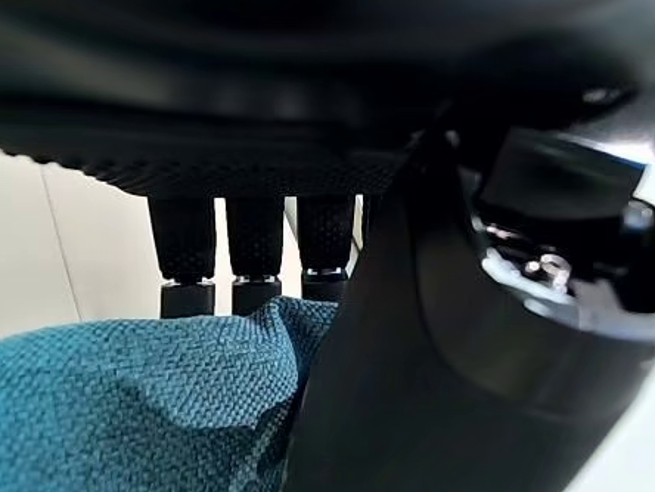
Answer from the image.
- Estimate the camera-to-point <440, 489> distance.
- Roughly 0.080 metres from the viewpoint.
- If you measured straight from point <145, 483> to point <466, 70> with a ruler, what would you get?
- Estimated: 0.096 metres.
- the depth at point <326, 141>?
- 0.076 metres or so.
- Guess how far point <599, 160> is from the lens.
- Looks like 0.069 metres.
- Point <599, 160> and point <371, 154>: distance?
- approx 0.034 metres
